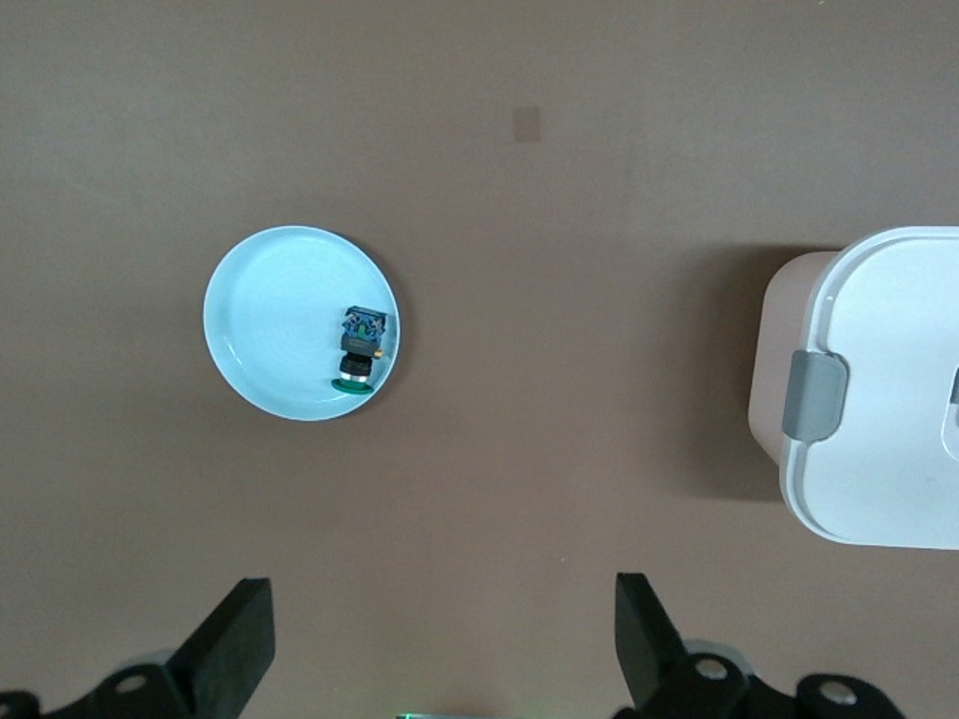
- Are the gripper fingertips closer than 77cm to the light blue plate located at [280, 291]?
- yes
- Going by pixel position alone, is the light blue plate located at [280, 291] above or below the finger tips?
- above
